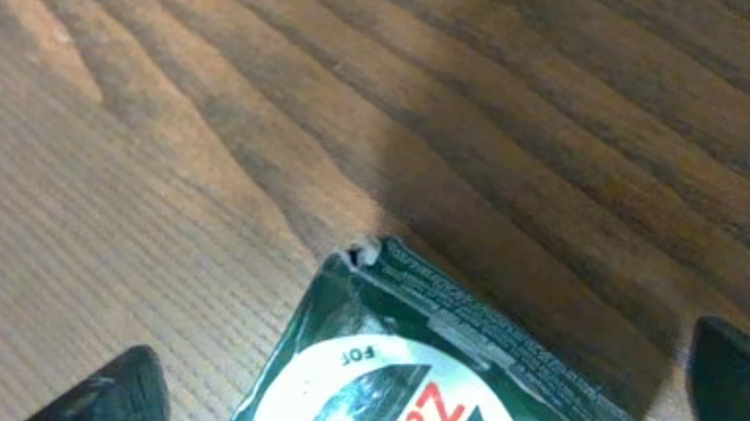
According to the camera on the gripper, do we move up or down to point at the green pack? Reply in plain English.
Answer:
Should be down.
